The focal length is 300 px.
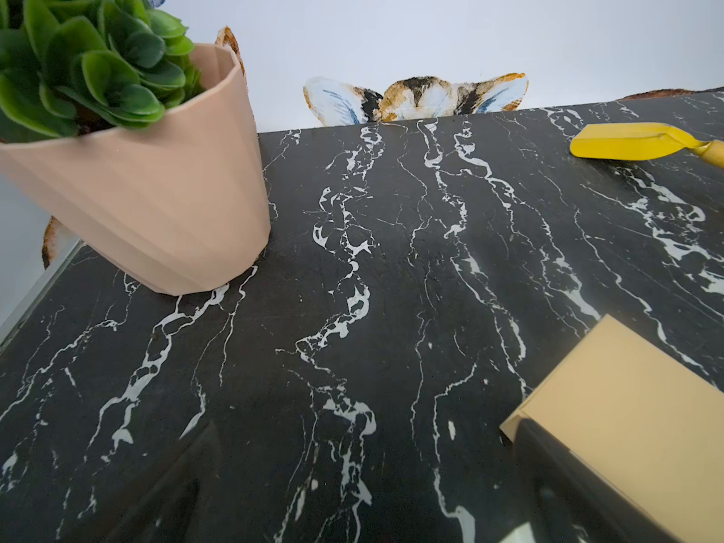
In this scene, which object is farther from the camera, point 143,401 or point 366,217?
point 366,217

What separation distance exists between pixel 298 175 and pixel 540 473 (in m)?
0.302

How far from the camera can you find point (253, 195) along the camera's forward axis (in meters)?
0.211

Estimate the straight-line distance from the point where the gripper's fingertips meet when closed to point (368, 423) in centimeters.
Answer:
7.3

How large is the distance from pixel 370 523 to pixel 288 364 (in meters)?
0.088

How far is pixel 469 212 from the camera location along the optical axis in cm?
26.5

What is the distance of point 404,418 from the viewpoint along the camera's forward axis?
0.164m

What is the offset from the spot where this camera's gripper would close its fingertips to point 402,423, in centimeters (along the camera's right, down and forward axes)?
(2.0, 2.7, 6.6)

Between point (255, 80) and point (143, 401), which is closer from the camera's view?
point (143, 401)

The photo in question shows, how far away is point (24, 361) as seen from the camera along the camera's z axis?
20.4cm

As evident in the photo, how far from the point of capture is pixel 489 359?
0.592ft

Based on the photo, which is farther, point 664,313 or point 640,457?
point 664,313

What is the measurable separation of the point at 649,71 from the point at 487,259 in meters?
0.398

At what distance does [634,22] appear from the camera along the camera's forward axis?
0.346 m

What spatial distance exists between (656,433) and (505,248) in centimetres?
13.0

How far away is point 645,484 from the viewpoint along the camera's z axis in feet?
0.452

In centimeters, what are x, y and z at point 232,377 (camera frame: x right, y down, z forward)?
(-7.8, 5.9, 18.6)

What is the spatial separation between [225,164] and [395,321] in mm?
139

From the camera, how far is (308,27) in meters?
0.339

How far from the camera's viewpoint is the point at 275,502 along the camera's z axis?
14.6 cm

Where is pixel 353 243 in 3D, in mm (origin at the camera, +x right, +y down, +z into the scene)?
(-7, -22, 251)

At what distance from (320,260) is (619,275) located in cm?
21.8

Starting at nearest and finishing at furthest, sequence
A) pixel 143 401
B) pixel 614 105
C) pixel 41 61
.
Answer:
pixel 41 61 < pixel 143 401 < pixel 614 105

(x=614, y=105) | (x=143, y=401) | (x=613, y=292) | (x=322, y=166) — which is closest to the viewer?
(x=143, y=401)

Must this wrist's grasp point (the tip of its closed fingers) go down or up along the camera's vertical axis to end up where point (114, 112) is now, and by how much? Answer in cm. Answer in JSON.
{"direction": "up", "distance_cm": 11.0}

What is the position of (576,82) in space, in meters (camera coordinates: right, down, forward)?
(0.282, -0.233, 0.388)

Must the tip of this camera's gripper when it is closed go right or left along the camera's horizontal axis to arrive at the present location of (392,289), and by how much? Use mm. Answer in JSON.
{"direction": "right", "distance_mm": 20}
